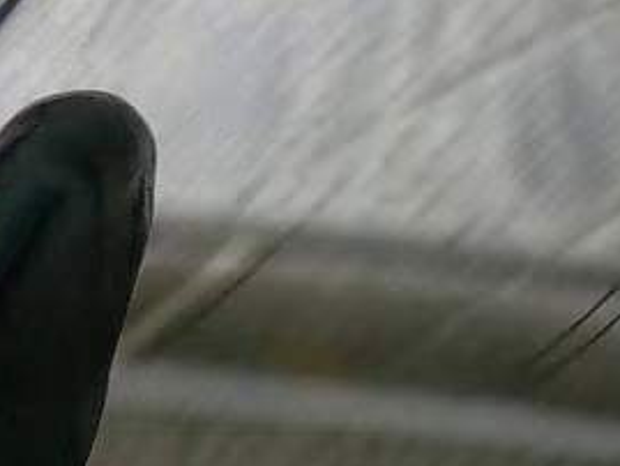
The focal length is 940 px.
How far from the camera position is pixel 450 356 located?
376mm

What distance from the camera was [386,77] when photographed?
1.438 feet

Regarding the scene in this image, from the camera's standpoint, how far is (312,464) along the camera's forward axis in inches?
17.44

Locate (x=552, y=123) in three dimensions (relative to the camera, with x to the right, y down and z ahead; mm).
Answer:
(109, -49, 414)

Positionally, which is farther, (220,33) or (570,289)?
(220,33)

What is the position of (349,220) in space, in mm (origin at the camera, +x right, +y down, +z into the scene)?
(16, -5, 385)

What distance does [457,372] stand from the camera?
37.9cm

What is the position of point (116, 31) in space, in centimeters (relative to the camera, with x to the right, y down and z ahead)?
(-9.6, -10.0, 47.1)

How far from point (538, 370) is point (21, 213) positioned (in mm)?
322

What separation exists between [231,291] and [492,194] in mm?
113

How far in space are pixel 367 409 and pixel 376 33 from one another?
0.599 ft

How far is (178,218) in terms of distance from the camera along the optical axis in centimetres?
38.9

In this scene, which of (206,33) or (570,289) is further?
(206,33)

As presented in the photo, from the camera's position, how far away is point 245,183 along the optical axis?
1.312 feet

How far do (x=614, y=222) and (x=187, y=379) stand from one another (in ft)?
0.608

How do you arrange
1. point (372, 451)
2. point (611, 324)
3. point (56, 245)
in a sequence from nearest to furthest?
point (56, 245) < point (611, 324) < point (372, 451)

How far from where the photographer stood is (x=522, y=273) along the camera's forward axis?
0.366m

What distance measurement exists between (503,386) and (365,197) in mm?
93

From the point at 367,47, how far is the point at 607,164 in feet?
0.426

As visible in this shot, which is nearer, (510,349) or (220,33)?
(510,349)

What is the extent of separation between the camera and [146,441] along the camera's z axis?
17.52 inches

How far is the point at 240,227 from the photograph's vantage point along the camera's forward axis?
0.384 m

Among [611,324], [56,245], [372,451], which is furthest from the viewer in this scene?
[372,451]
